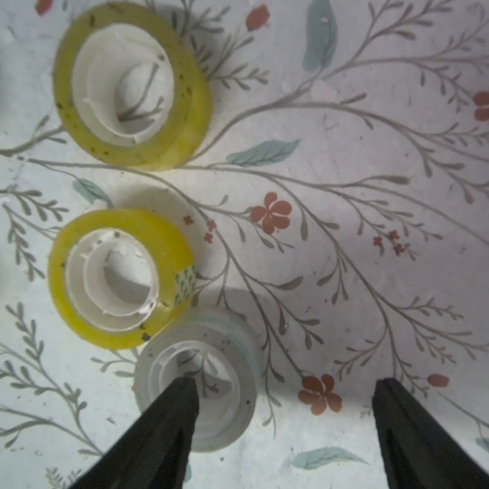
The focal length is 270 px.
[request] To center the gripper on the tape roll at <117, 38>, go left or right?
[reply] Left
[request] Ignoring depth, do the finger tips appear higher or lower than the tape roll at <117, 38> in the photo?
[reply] Lower
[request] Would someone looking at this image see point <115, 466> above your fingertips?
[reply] No
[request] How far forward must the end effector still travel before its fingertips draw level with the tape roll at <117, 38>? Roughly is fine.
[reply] 5 cm
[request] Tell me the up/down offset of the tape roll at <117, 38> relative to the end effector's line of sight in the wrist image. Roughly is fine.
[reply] Up by 10 cm
